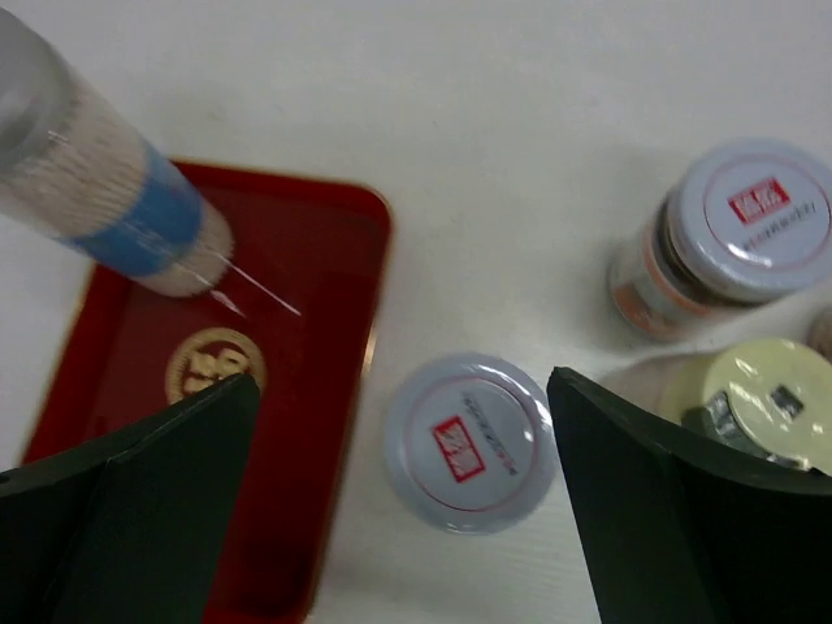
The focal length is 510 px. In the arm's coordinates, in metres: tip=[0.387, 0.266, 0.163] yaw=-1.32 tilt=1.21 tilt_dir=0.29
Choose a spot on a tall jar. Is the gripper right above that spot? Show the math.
Tall jar: at (735, 239)
Where the gripper would land: (415, 405)
Offset right in the image ≈ 0.121 m
Offset up in the image ≈ 0.058 m
Image right, in the arm's axes = (cos(yaw), sin(yaw)) = (cos(-1.32), sin(-1.32)) = (0.248, -0.969)
Image up, in the arm's axes = (-sin(yaw), cos(yaw)) = (0.969, 0.248)
Move = offset right * image right + offset up * image up = 0.121 * (0.248, -0.969) + 0.058 * (0.969, 0.248) = (0.086, -0.103) m
Target = tip + move = (0.387, 0.266) + (0.086, -0.103) = (0.473, 0.163) m
Length of the move = sqrt(0.086^2 + (-0.103)^2) = 0.134 m
Lined up (within 0.02 m)? 0.134 >= 0.02, so no
